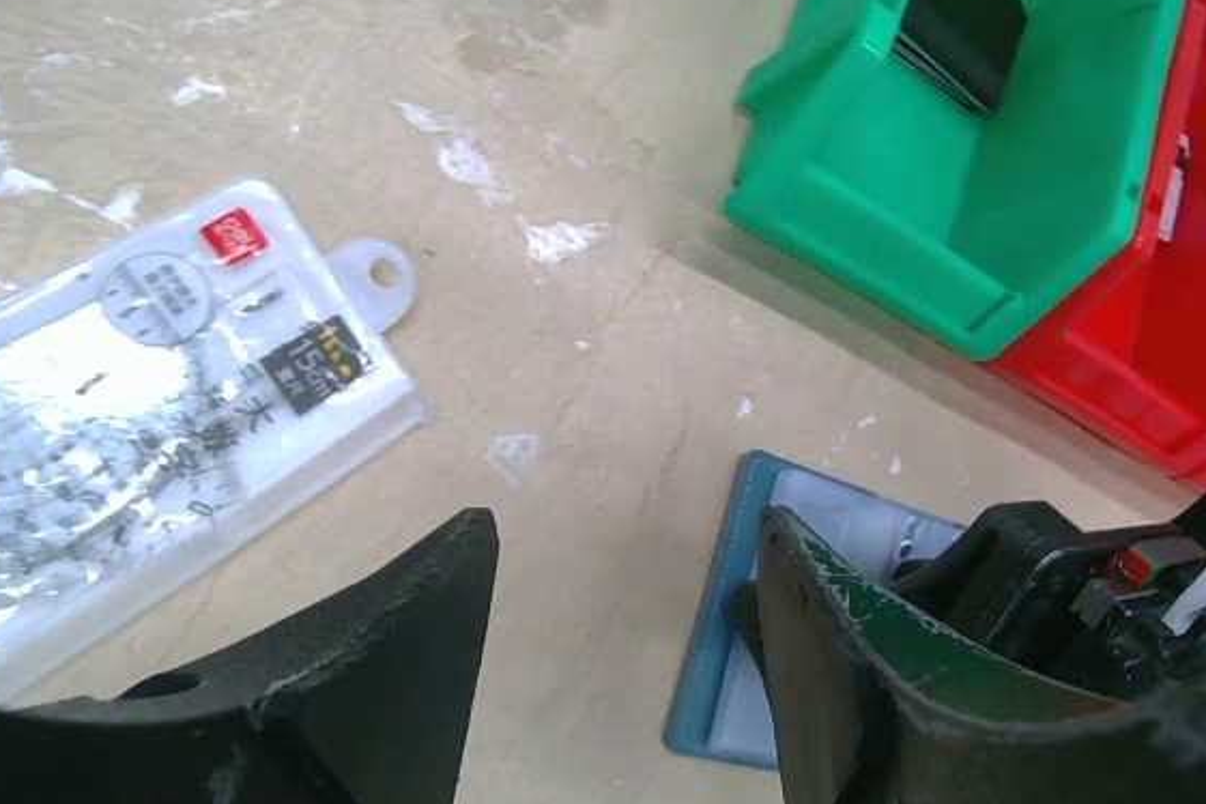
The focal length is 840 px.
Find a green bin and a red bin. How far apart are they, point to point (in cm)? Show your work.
Green bin: at (964, 218), depth ≈ 34.2 cm
Red bin: at (1125, 372), depth ≈ 32.1 cm
Offset across the image ≈ 8.5 cm
Depth offset = 34.2 - 32.1 = 2.1 cm
Straight-line distance = √(offset across the image² + depth offset²) = √(8.5² + 2.1²) = 8.8 cm
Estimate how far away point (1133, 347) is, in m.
0.389
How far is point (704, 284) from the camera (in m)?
0.292
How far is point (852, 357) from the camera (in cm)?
31.9
